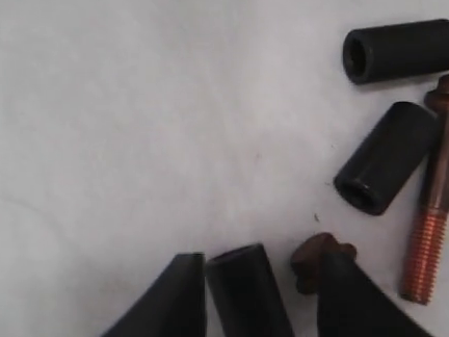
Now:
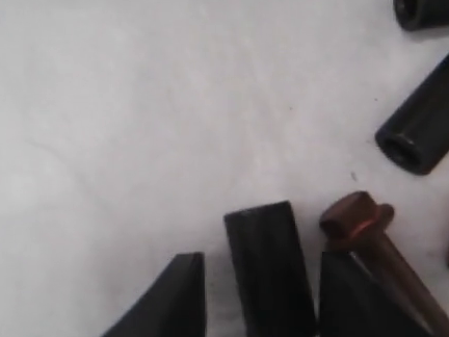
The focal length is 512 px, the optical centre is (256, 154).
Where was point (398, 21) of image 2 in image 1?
[348, 76]
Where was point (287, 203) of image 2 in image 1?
[260, 245]
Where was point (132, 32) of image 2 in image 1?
[106, 87]
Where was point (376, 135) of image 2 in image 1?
[335, 180]
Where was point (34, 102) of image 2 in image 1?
[9, 157]
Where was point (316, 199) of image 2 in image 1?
[285, 241]
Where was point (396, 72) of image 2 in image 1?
[348, 121]
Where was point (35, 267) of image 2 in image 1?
[12, 324]
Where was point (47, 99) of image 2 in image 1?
[22, 154]
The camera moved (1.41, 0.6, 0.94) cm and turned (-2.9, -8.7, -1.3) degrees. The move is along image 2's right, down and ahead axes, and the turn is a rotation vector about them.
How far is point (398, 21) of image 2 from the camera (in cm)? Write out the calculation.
Same point in image 1: (348, 76)
Lens distortion: small
With the camera's turn undone = (348, 76) rotated by (2.9, 8.7, 1.3) degrees = (435, 49)
Parallax in x = 435 - 398 = 37 px
Pixels from centre = 435 - 256 = 179 px
Depth = (focal length * move right - pixels from centre * move ahead) / parallax = (512 * 1.41 - 179 * 0.94) / 37 = (721.92 - 168.26) / 37 = 553.66 / 37 = 15.0 cm
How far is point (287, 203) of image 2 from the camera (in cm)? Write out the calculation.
Same point in image 1: (260, 245)
Lens distortion: small
With the camera's turn undone = (260, 245) rotated by (2.9, 8.7, 1.3) degrees = (336, 220)
Parallax in x = 336 - 287 = 49 px
Pixels from centre = 336 - 256 = 80 px
Depth = (focal length * move right - pixels from centre * move ahead) / parallax = (512 * 1.41 - 80 * 0.94) / 49 = (721.92 - 75.2) / 49 = 646.72 / 49 = 13.2 cm
